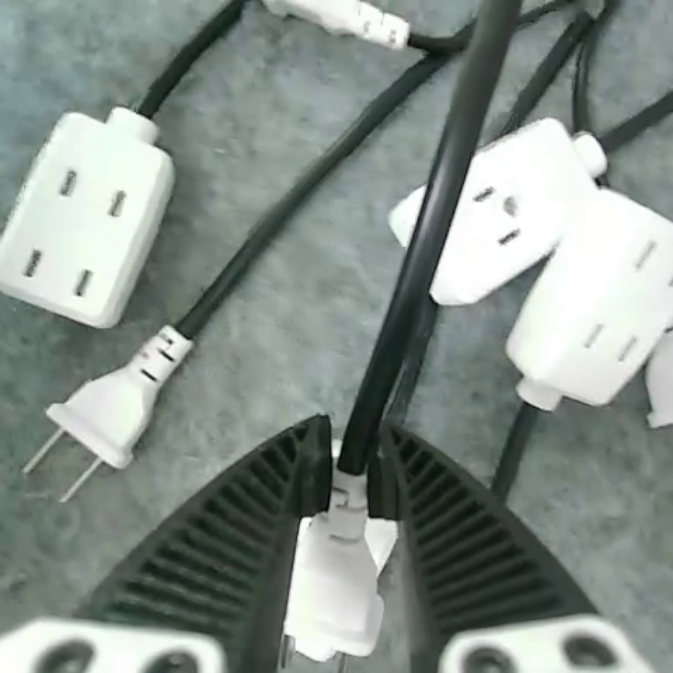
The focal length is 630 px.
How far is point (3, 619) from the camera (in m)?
0.179
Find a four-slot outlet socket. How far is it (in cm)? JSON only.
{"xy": [79, 216], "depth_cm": 16.0}
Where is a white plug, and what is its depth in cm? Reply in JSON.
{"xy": [334, 590], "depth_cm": 13.0}
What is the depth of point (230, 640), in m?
0.078
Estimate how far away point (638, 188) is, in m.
0.182
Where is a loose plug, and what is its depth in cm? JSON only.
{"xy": [110, 412], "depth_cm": 16.8}
